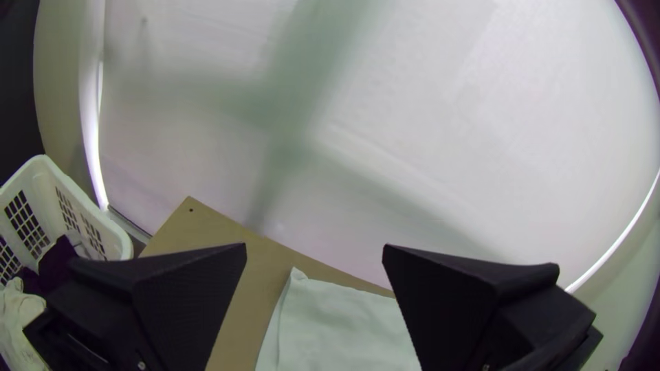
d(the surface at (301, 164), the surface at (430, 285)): 13 in.
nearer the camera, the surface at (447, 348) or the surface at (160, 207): The surface at (447, 348).
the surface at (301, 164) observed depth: 15 in.
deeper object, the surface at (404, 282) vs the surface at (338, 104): The surface at (338, 104).
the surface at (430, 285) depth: 3 in.
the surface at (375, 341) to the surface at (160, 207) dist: 23 in.
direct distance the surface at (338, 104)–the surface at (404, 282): 11 in.
